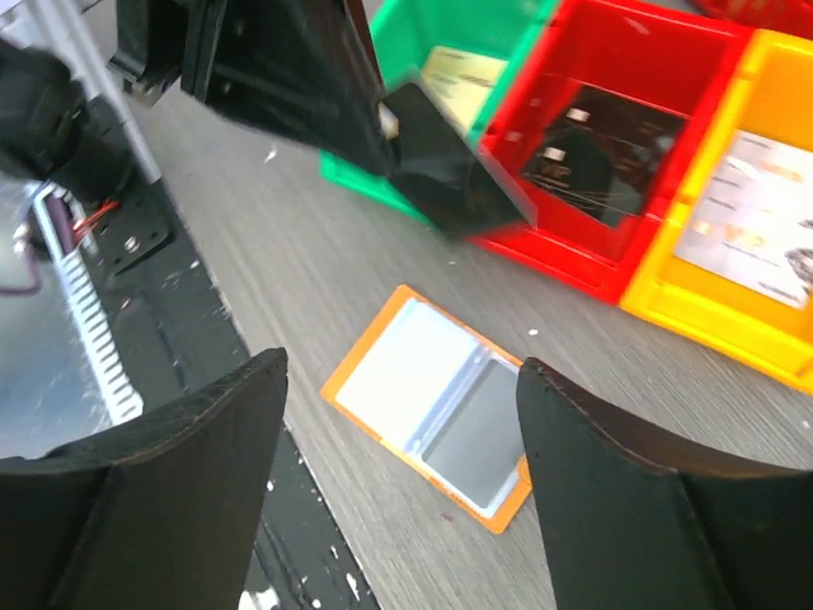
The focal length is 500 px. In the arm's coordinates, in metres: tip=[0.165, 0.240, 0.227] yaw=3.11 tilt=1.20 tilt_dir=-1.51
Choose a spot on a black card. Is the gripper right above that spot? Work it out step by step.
Black card: at (600, 155)
Going straight down, the gripper lands at: (468, 423)
Offset right in the picture ≈ 0.106 m
Offset up in the picture ≈ 0.194 m
Picture right, in the arm's axes = (cos(yaw), sin(yaw)) = (cos(3.11), sin(3.11)) = (-1.000, 0.032)
Picture up, in the arm's axes = (-sin(yaw), cos(yaw)) = (-0.032, -1.000)
Move = offset right × picture right + offset up × picture up = 0.106 × (-1.000, 0.032) + 0.194 × (-0.032, -1.000) = (-0.112, -0.191) m
Goal = tip + move = (0.165, 0.240) + (-0.112, -0.191) = (0.053, 0.049) m
Distance to move = √((-0.112)² + (-0.191)²) = 0.221 m
Lined up (within 0.02 m)? 0.221 ≥ 0.02, so no
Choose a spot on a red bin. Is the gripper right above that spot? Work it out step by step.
Red bin: at (667, 60)
Going straight down, the gripper lands at: (468, 423)
Offset right in the picture ≈ 0.148 m
Offset up in the picture ≈ 0.236 m
Picture right, in the arm's axes = (cos(yaw), sin(yaw)) = (cos(3.11), sin(3.11)) = (-1.000, 0.032)
Picture up, in the arm's axes = (-sin(yaw), cos(yaw)) = (-0.032, -1.000)
Move = offset right × picture right + offset up × picture up = 0.148 × (-1.000, 0.032) + 0.236 × (-0.032, -1.000) = (-0.156, -0.231) m
Goal = tip + move = (0.165, 0.240) + (-0.156, -0.231) = (0.009, 0.009) m
Distance to move = √((-0.156)² + (-0.231)²) = 0.279 m
Lined up (within 0.02 m)? 0.279 ≥ 0.02, so no
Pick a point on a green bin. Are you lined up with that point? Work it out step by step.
Green bin: at (501, 31)
Going straight down, the gripper lands at: (468, 423)
Offset right in the picture ≈ 0.039 m
Offset up in the picture ≈ 0.300 m
Picture right, in the arm's axes = (cos(yaw), sin(yaw)) = (cos(3.11), sin(3.11)) = (-1.000, 0.032)
Picture up, in the arm's axes = (-sin(yaw), cos(yaw)) = (-0.032, -1.000)
Move = offset right × picture right + offset up × picture up = 0.039 × (-1.000, 0.032) + 0.300 × (-0.032, -1.000) = (-0.049, -0.299) m
Goal = tip + move = (0.165, 0.240) + (-0.049, -0.299) = (0.116, -0.059) m
Distance to move = √((-0.049)² + (-0.299)²) = 0.303 m
Lined up (within 0.02 m)? 0.303 ≥ 0.02, so no
